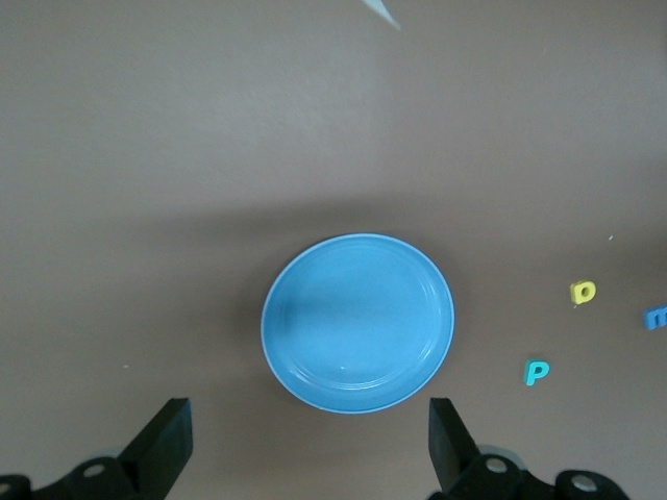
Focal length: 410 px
Find the distance between pixel (416, 413) and the camera. Round it. Tell me briefly. -> The camera is separated from pixel (416, 413) by 18 in.
How far into the scene is pixel (492, 394), counting from the camera? Round it. Tell me briefly. -> Pixel (492, 394) lies at roughly 19 in from the camera.
Depth reading at pixel (134, 300)? Round it. Tell me briefly. -> The distance between the lens and pixel (134, 300) is 16 in.
does pixel (466, 122) sit closer to the lens than pixel (245, 472) does -> yes
what depth is pixel (370, 443) at
Round it. Tell me briefly. -> The estimated depth of pixel (370, 443) from the camera is 19 in.
How much distance separates the camera from pixel (415, 407)? Round it. Tell me briefly. -> The range from the camera to pixel (415, 407) is 18 in.
